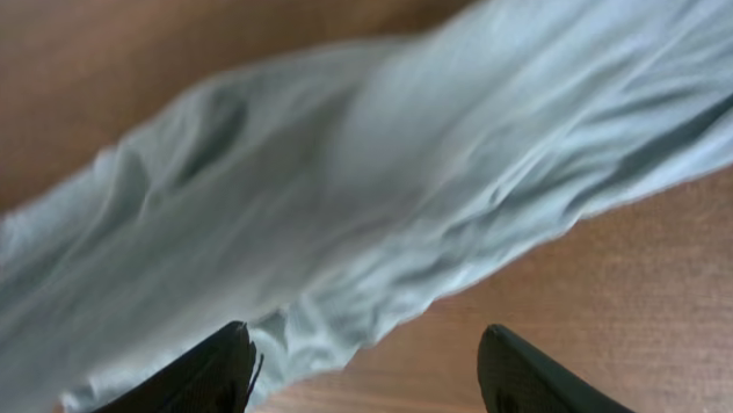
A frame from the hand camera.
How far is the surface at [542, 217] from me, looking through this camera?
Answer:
The surface at [542, 217] appears at a camera distance of 15.7 cm.
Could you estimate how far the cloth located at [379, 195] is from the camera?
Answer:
The estimated depth of the cloth located at [379, 195] from the camera is 18.1 cm.
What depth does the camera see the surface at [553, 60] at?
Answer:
The camera depth at the surface at [553, 60] is 15.3 cm.
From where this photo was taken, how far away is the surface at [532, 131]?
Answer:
The camera depth at the surface at [532, 131] is 15.6 cm.
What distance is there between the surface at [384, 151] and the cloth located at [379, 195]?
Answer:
From the surface at [384, 151] to the cloth located at [379, 195] it is 2.1 cm.
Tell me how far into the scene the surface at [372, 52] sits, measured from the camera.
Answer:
The distance between the lens and the surface at [372, 52] is 18.3 cm.
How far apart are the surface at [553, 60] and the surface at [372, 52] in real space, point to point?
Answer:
The segment joining the surface at [553, 60] and the surface at [372, 52] has a length of 8.1 cm.
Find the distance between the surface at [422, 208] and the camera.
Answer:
From the viewpoint of this photo, the surface at [422, 208] is 17.2 cm away.
